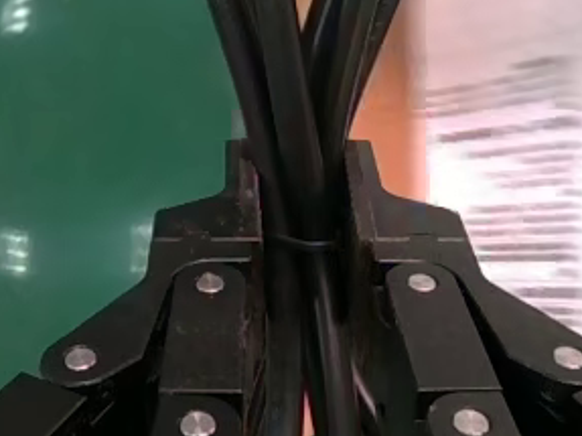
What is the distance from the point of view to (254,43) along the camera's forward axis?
14.4 cm

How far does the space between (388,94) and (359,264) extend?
0.192 m

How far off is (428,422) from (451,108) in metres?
0.234

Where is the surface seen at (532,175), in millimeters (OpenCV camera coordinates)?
(79, -14, 293)

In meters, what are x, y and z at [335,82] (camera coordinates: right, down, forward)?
(0.007, -0.023, 0.147)

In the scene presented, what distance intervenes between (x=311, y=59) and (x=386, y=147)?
0.559 feet

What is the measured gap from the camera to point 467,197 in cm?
31.1

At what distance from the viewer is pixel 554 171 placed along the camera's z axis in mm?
288

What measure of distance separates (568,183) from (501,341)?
18.4 cm

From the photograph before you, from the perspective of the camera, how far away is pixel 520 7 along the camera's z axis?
11.74 inches

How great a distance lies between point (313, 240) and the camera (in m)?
0.150

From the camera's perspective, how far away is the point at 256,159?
0.492ft

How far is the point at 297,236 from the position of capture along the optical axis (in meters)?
0.150

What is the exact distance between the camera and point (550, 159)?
0.947 ft

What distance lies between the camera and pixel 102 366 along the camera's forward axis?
0.352 ft

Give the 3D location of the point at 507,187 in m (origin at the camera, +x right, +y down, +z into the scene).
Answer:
(0.072, -0.011, 0.300)
